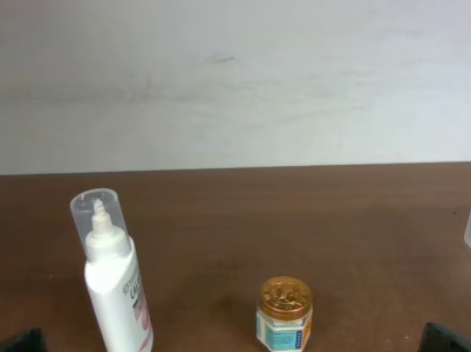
Q: Listing the bottle at <111, 267> and the jar by position from left to right, someone accidentally reversed the order. Which ended up last, the jar or the bottle at <111, 267>? Format: JSON
A: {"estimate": "the bottle"}
Q: Suppose the image is rotated so its right edge becomes the top edge. Would the jar be above or below the bottle at <111, 267>? Format: JSON
A: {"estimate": "above"}
